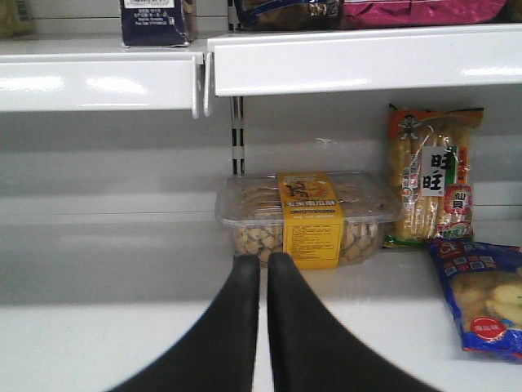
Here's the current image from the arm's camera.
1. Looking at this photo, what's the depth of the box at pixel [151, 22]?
0.273 metres.
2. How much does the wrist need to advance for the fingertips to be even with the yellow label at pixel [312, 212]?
0.354 metres.
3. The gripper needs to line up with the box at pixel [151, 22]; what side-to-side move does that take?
Left: 0.072 metres.
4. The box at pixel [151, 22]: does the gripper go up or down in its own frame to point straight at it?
Up.
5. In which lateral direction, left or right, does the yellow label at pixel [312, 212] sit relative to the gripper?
Right.
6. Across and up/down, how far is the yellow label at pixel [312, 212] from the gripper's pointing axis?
Right: 0.068 metres, then down: 0.144 metres.
